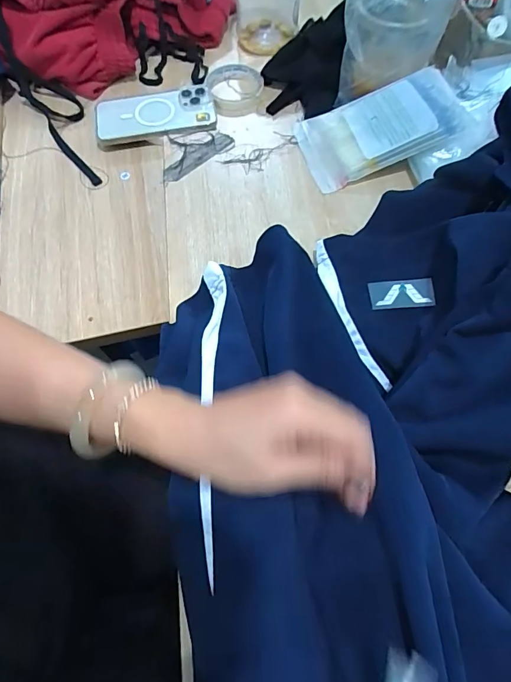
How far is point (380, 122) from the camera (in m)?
0.470
